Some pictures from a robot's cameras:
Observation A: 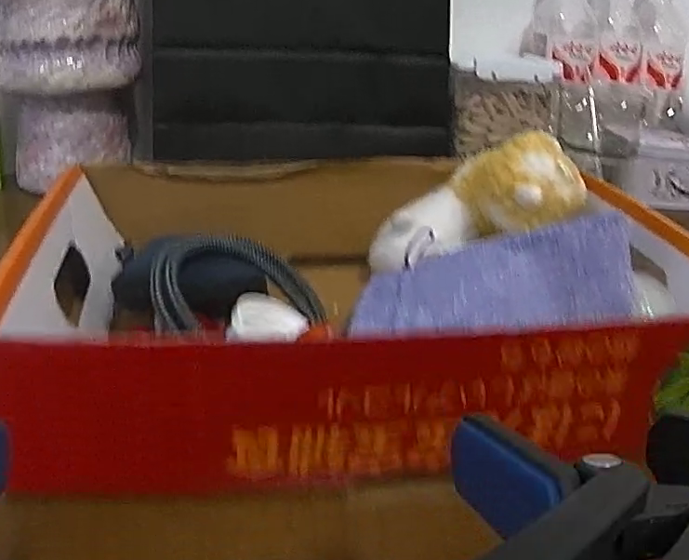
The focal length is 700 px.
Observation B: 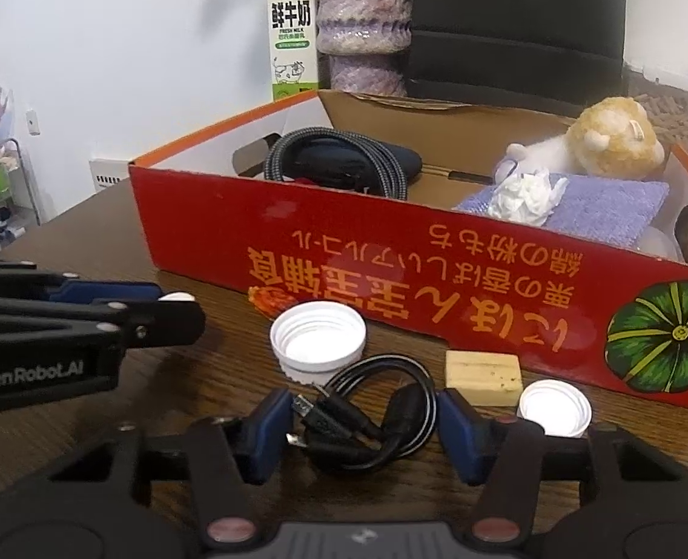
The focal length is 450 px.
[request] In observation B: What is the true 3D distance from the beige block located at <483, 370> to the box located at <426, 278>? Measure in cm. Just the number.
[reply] 4.5
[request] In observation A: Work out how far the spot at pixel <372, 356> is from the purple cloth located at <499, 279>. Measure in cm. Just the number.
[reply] 12.9
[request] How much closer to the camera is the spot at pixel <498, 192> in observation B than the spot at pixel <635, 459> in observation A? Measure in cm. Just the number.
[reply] 6.9
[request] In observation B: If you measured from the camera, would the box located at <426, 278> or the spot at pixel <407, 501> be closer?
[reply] spot at pixel <407, 501>
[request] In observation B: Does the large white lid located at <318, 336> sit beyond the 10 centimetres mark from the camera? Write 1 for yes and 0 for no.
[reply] 1
